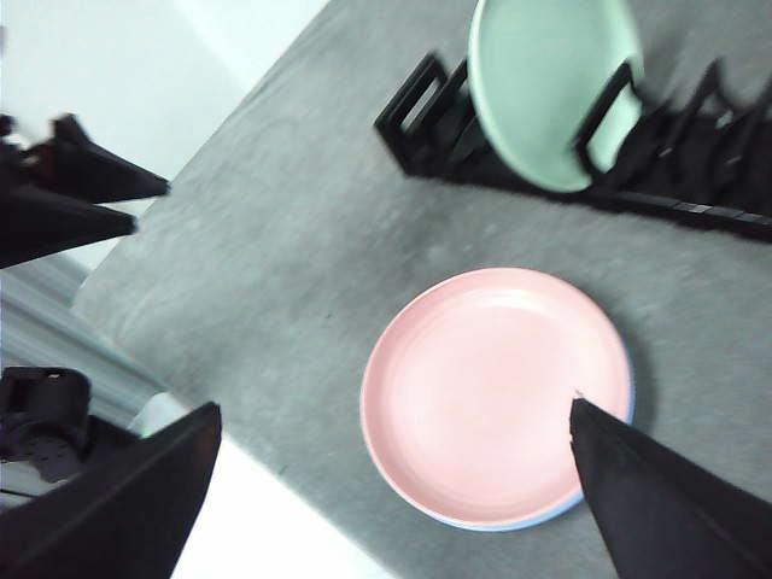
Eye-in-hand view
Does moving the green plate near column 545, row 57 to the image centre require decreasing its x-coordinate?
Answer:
yes
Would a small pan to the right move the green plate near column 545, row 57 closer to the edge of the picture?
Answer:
no
